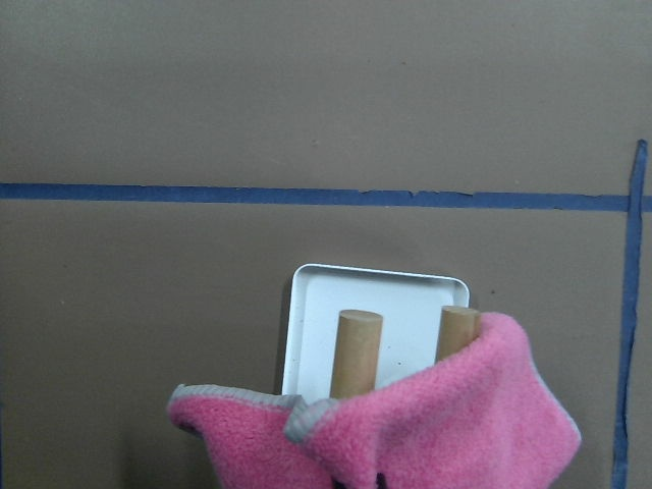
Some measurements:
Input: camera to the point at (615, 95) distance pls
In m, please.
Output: Approx. 0.283 m.
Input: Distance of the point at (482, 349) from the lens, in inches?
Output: Approx. 6.5 in.
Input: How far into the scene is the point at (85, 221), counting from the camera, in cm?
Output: Approx. 29.7 cm.
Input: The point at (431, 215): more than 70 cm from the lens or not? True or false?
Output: False.
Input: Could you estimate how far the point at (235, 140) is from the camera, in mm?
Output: Approx. 292 mm.
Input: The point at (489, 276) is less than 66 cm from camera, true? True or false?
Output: True.
